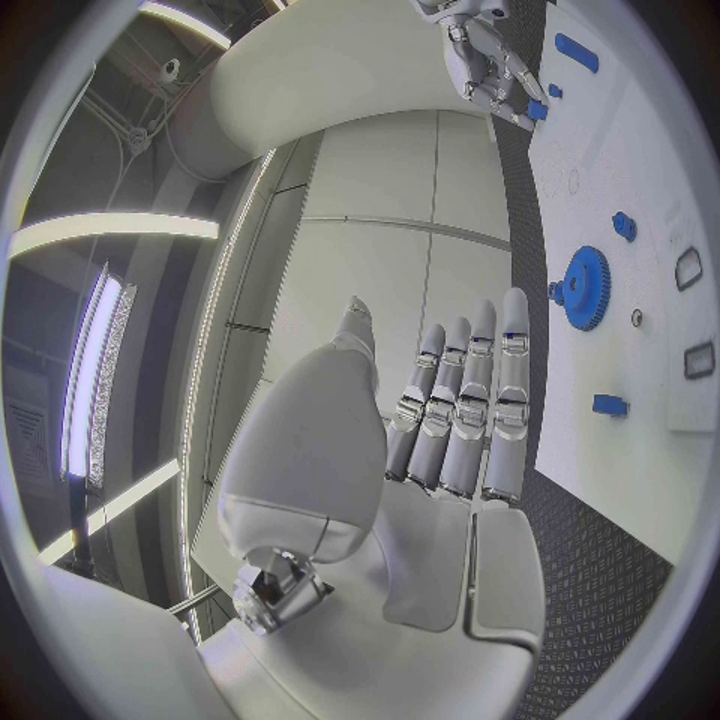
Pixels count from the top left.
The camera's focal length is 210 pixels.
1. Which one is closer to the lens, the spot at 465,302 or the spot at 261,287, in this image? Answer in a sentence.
The spot at 465,302 is closest.
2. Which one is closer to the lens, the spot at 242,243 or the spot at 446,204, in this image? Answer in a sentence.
The spot at 446,204 is closest.
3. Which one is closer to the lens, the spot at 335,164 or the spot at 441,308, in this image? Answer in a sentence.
The spot at 441,308 is closest.
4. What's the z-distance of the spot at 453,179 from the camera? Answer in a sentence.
It's roughly 33.6 inches from the lens.
